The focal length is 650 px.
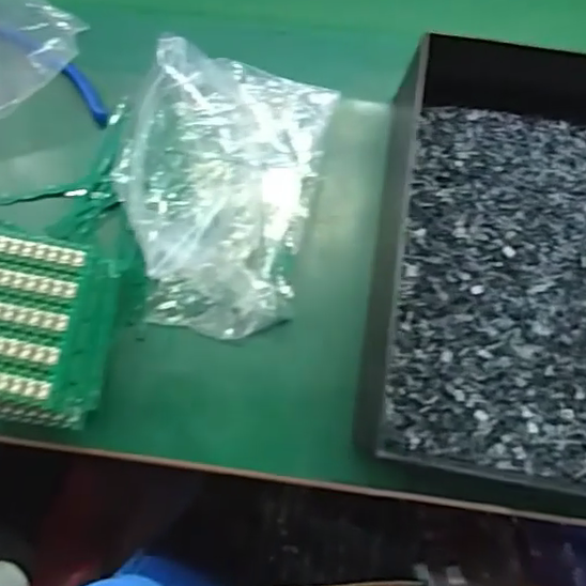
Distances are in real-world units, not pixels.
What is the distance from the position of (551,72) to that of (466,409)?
0.657 feet

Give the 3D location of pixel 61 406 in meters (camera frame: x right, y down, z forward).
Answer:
(-0.129, 0.062, 0.363)

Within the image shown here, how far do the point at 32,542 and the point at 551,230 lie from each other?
0.492 metres

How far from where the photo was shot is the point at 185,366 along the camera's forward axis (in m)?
0.416

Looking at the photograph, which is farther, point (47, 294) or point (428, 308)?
point (428, 308)

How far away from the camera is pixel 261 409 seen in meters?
0.420

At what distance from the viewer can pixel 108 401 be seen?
1.328ft

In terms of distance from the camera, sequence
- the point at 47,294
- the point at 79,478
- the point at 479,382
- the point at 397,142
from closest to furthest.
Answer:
the point at 47,294 → the point at 479,382 → the point at 397,142 → the point at 79,478

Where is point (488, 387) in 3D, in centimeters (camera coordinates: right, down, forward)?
(10.8, 5.1, 38.4)

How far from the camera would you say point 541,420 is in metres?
0.382

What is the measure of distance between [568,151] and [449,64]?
0.310 ft

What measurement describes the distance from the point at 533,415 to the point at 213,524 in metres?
0.461

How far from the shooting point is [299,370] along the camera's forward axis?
16.90 inches

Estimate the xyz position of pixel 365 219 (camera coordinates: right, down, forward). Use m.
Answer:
(0.047, -0.050, 0.436)

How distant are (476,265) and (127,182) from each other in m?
0.222

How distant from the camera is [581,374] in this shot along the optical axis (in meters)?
0.387

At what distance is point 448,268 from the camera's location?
0.387 metres

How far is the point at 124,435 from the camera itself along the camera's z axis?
40.2 centimetres

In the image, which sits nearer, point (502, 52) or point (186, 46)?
point (502, 52)

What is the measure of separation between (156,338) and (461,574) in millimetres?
246

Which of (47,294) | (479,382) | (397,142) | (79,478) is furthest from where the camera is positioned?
(79,478)

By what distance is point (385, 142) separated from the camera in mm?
440
